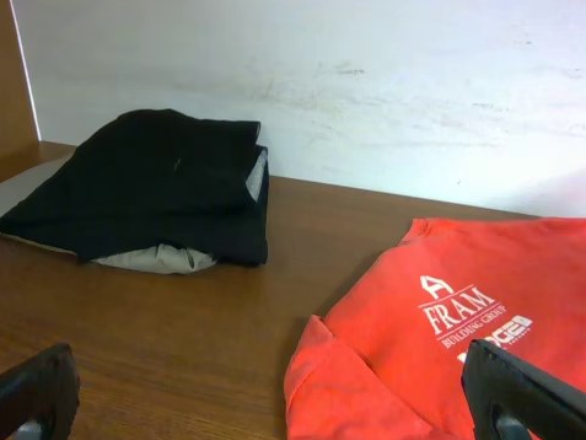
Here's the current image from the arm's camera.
axial distance tip to the dark garment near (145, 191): 0.35m
end effector approach distance the T-shirt near (544, 286): 0.28m
the dark garment lateral offset from the fingertips: 0.15m to the left
